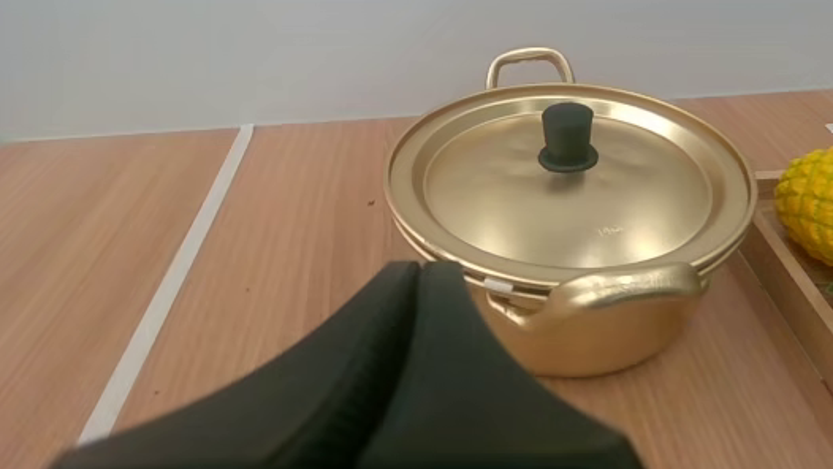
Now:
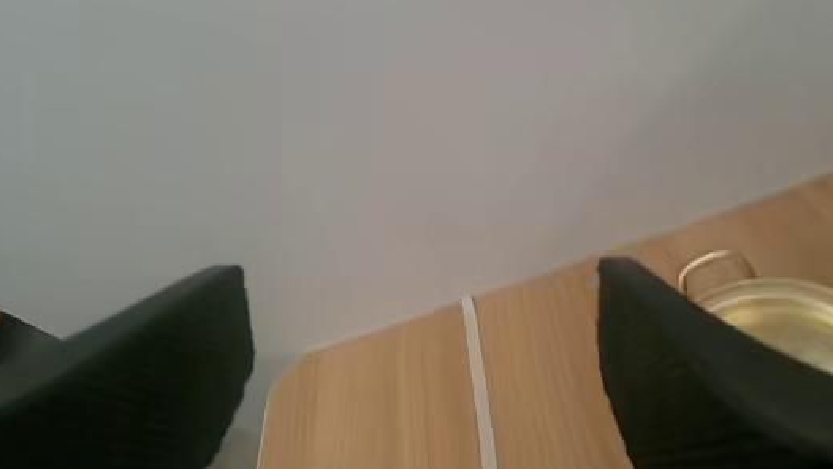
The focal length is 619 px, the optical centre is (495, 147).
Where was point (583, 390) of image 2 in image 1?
[342, 208]
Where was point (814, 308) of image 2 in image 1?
[629, 112]
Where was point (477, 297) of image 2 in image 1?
[261, 126]
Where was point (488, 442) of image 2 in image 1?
[199, 234]
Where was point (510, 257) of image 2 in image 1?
[315, 78]
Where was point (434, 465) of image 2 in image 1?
[115, 245]
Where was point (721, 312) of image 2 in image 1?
[526, 103]
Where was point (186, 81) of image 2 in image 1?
out of view
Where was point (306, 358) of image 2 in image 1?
[18, 145]
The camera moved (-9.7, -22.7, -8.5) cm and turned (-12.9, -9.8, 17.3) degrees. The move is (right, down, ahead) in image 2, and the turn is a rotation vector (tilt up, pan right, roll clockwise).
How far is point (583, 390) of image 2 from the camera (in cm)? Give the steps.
In image 1: (342, 208)
Lens distortion: small
With the camera's turn undone = (342, 208) rotated by (12.9, 9.8, -17.3) degrees = (453, 96)
Parallax in y = 96 - 390 = -294 px
Pixels from centre = 96 - 147 = -51 px
Depth = (focal length * move down - pixels from centre * move ahead) / parallax = (619 * (-22.7) - (-51) * (-8.5)) / (-294) = (-14051.3 - 433.5) / (-294) = -14484.8 / (-294) = 49.3 cm
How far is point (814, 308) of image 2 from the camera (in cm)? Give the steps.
In image 1: (629, 112)
Lens distortion: small
With the camera's turn undone = (629, 112) rotated by (12.9, 9.8, -17.3) degrees = (713, -96)
Parallax in y = -96 - 308 = -404 px
Pixels from centre = -96 - 147 = -243 px
Depth = (focal length * move down - pixels from centre * move ahead) / parallax = (619 * (-22.7) - (-243) * (-8.5)) / (-404) = (-14051.3 - 2065.5) / (-404) = -16116.8 / (-404) = 39.9 cm
